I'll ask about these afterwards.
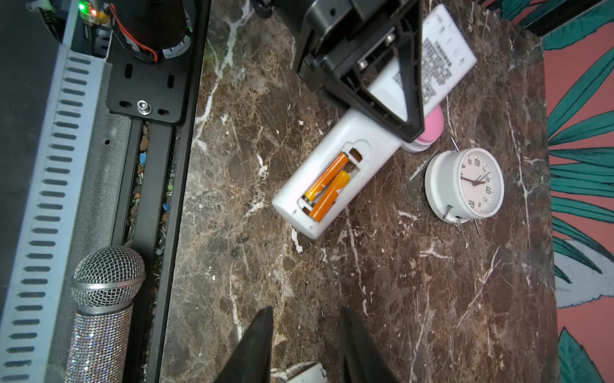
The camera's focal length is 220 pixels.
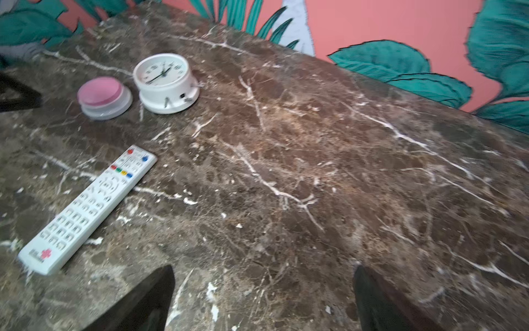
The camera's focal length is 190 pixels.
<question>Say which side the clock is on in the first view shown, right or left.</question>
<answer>Right.</answer>
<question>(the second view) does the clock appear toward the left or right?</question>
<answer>Left.</answer>
